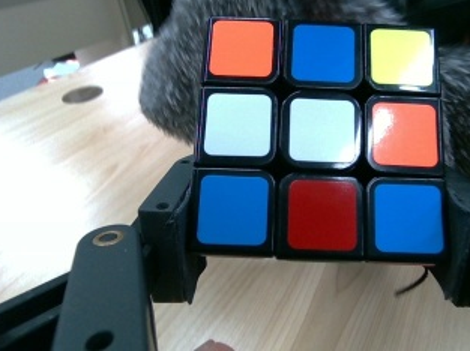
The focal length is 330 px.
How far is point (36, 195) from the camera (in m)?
0.270
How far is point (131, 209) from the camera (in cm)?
25.4
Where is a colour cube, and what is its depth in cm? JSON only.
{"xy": [319, 188], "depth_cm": 8.1}
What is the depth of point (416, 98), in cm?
8.4
